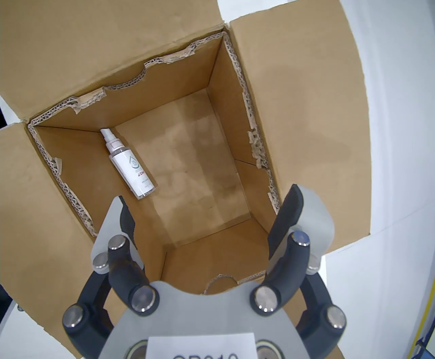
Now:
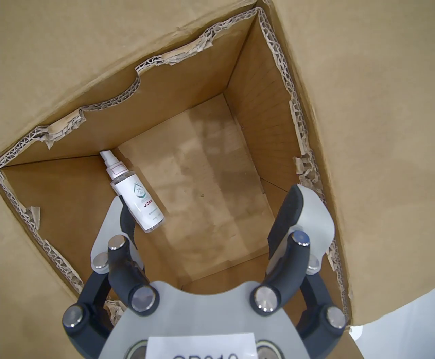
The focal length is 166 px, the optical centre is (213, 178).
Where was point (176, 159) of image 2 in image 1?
[166, 139]
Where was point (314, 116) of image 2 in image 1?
[257, 102]
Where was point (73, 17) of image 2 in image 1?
[105, 27]
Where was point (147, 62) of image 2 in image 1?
[152, 60]
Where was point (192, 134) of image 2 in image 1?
[180, 119]
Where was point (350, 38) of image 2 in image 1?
[281, 53]
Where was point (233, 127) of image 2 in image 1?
[213, 115]
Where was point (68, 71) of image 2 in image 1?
[100, 61]
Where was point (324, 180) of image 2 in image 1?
[265, 146]
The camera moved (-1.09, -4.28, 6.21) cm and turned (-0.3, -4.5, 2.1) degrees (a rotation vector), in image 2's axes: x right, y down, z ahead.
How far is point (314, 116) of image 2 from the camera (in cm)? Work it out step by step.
In image 1: (257, 102)
Lens distortion: small
Without the rotation = (257, 102) rotated by (0.3, 4.5, -2.1) degrees = (268, 97)
Parallax in x = 268 - 314 = -46 px
Pixels from centre = 268 - 213 = 55 px
Depth = (focal length * move right - pixels from centre * move ahead) / parallax = (166 * (-1.09) - 55 * 6.21) / (-46) = (-180.94 - 341.55) / (-46) = -522.49 / (-46) = 11.4 cm
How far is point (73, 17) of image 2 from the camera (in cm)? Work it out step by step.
In image 1: (105, 27)
Lens distortion: too large to triangulate
Estimated depth: about 8.5 cm
